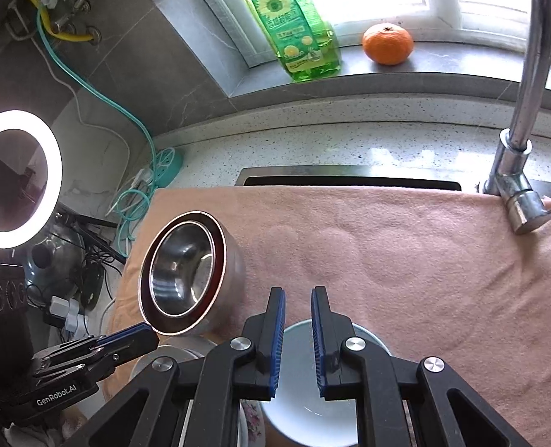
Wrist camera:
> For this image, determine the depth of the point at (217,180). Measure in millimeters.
approx. 477 mm
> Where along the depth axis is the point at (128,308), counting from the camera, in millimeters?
approx. 390 mm
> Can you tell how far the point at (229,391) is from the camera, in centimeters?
approx. 5.8 cm
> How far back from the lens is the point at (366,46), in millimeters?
approx. 284 mm
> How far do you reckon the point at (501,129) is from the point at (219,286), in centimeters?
approx. 43.9 cm
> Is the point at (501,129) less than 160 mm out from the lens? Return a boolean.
false
